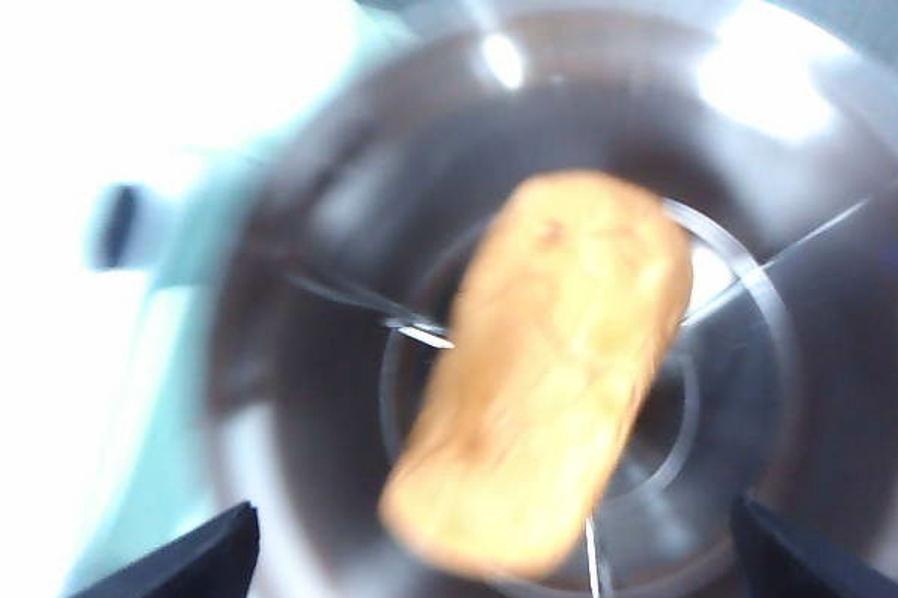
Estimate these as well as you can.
how much do i slide the jaws over and up or down so they're lined up on the orange-brown potato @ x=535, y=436
=> right: 1 cm, up: 1 cm
